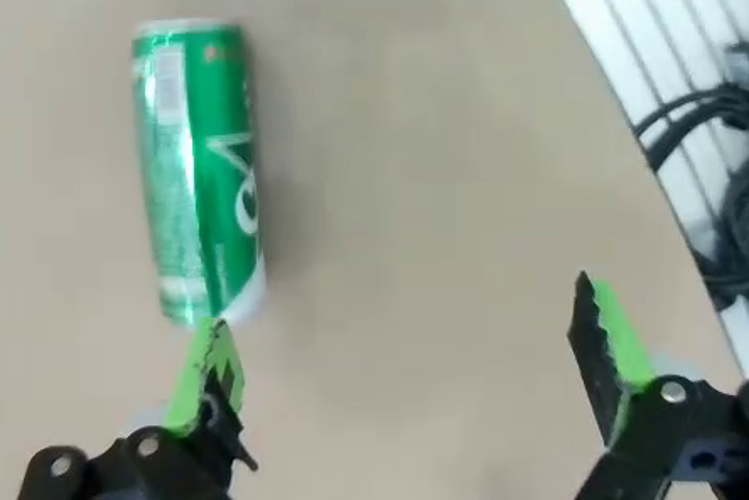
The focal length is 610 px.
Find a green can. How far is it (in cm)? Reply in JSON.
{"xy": [189, 63], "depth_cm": 24.6}
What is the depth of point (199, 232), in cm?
25.6
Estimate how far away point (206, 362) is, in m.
0.123
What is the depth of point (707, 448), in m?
0.086
